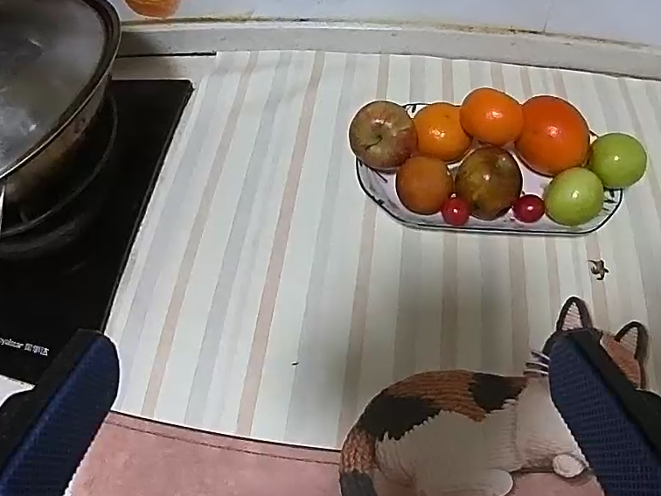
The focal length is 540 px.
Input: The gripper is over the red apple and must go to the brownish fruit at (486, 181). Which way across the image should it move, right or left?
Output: right
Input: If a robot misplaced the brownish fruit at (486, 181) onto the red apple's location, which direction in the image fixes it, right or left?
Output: right
